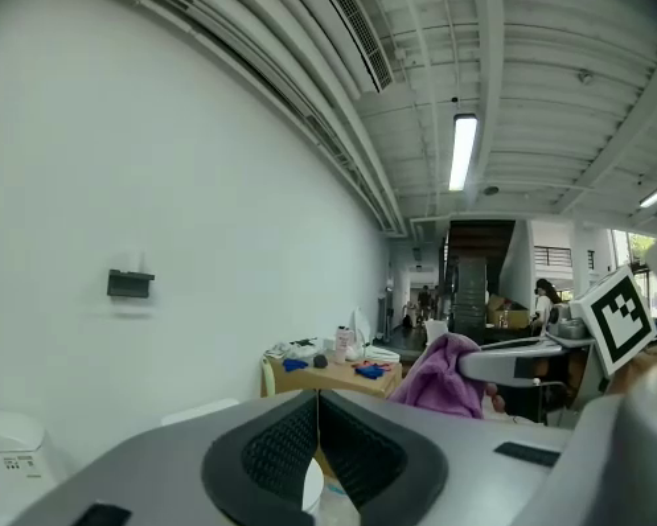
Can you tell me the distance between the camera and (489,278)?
3.585m

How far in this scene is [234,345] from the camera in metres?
0.936

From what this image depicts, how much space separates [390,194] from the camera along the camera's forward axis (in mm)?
2443

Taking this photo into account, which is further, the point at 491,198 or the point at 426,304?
the point at 426,304

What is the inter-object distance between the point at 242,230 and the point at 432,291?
4.056 meters

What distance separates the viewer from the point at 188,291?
0.748m

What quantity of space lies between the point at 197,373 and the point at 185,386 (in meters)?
0.083

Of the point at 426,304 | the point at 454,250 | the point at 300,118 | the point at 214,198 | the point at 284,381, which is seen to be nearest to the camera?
the point at 214,198

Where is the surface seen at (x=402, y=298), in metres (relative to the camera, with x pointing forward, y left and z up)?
(4.117, -1.595, -0.724)

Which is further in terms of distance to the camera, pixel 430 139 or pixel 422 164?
pixel 422 164

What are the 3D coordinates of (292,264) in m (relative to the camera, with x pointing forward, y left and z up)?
(1.409, 0.254, -0.012)

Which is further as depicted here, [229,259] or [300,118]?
[300,118]

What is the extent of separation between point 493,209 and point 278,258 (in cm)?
335.4

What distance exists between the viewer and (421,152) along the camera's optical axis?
6.925 feet

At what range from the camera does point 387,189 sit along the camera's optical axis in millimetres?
2342

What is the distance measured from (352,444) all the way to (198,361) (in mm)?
980

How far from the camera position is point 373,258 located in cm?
311.7

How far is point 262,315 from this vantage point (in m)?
1.133

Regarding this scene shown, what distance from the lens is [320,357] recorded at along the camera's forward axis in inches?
42.06

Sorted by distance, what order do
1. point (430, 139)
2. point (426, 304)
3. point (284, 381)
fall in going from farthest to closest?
point (426, 304)
point (430, 139)
point (284, 381)

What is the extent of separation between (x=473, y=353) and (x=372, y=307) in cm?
299.7

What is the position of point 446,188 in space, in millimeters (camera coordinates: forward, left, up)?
(2573, -1630, 1079)

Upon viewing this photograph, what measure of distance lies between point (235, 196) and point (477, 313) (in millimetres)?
3363
